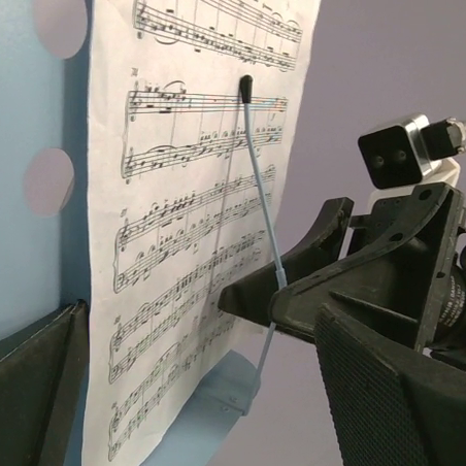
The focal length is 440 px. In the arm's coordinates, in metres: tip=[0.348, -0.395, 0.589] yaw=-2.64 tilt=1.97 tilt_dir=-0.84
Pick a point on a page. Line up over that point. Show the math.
Page: pixel (176, 227)
Going straight down, the gripper lands at: (104, 456)
Offset right in the image ≈ -0.013 m (as if seen from straight overhead; perspective puts the point's pixel right of the landing spot)
Offset up in the image ≈ 0.056 m
Image right, in the arm's axes = (cos(yaw), sin(yaw)) = (cos(-2.64), sin(-2.64)) = (-0.877, -0.481)
Image up, in the arm's axes = (-sin(yaw), cos(yaw)) = (0.481, -0.877)
Move = offset right × image right + offset up × image up = -0.013 × (-0.877, -0.481) + 0.056 × (0.481, -0.877) = (0.038, -0.043) m
New position = tip + move = (0.348, -0.395) + (0.038, -0.043) = (0.386, -0.438) m
Distance to move = √(0.038² + (-0.043)²) = 0.057 m
Lined up before the move (within 0.02 m)? 0.057 ≥ 0.02, so no
